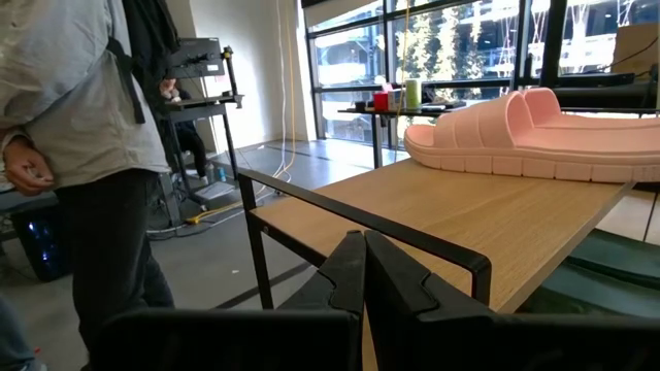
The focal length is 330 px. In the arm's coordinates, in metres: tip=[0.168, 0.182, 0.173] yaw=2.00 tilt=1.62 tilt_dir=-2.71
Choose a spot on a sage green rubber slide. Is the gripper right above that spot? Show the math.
Sage green rubber slide: pixel (620, 257)
Where the gripper would land: (369, 357)
Offset right in the image: about 0.299 m
Offset up in the image: about 0.232 m
Image right, in the arm's axes = (cos(yaw), sin(yaw)) = (cos(2.00), sin(2.00)) = (-0.416, 0.909)
Image up, in the arm's axes = (-sin(yaw), cos(yaw)) = (-0.909, -0.416)
Move = offset right * image right + offset up * image up = 0.299 * (-0.416, 0.909) + 0.232 * (-0.909, -0.416) = (-0.335, 0.175) m
Goal = tip + move = (0.168, 0.182) + (-0.335, 0.175) = (-0.167, 0.357) m
Distance to move = sqrt((-0.335)^2 + 0.175^2) = 0.378 m
Lined up (within 0.02 m)? 0.378 >= 0.02, so no
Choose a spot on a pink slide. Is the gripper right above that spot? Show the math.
Pink slide: pixel (487, 139)
Where the gripper would land: (369, 357)
Offset right in the image: about 0.121 m
Offset up in the image: about 0.184 m
Image right, in the arm's axes = (cos(yaw), sin(yaw)) = (cos(2.00), sin(2.00)) = (-0.416, 0.909)
Image up, in the arm's axes = (-sin(yaw), cos(yaw)) = (-0.909, -0.416)
Move = offset right * image right + offset up * image up = 0.121 * (-0.416, 0.909) + 0.184 * (-0.909, -0.416) = (-0.218, 0.033) m
Goal = tip + move = (0.168, 0.182) + (-0.218, 0.033) = (-0.050, 0.215) m
Distance to move = sqrt((-0.218)^2 + 0.033^2) = 0.220 m
Lined up (within 0.02 m)? 0.220 >= 0.02, so no
